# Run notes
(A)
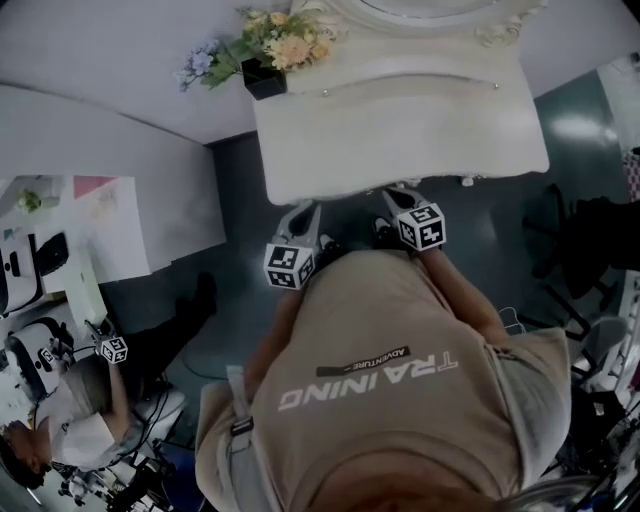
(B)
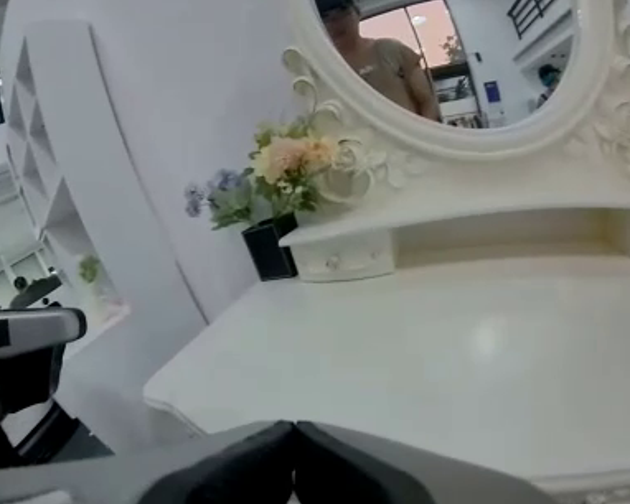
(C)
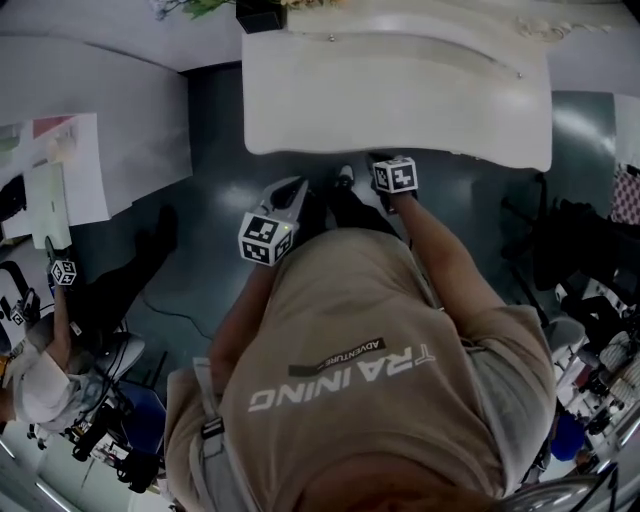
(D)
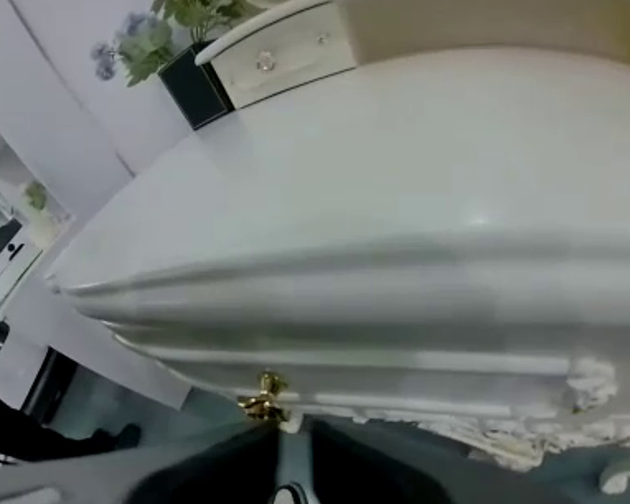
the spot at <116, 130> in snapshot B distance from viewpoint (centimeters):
73
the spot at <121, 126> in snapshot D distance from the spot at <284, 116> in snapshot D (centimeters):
71
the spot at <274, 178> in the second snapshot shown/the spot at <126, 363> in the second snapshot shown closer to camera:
spot at <274, 178> in the second snapshot shown
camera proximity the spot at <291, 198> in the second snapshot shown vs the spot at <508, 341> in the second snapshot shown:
spot at <508, 341> in the second snapshot shown
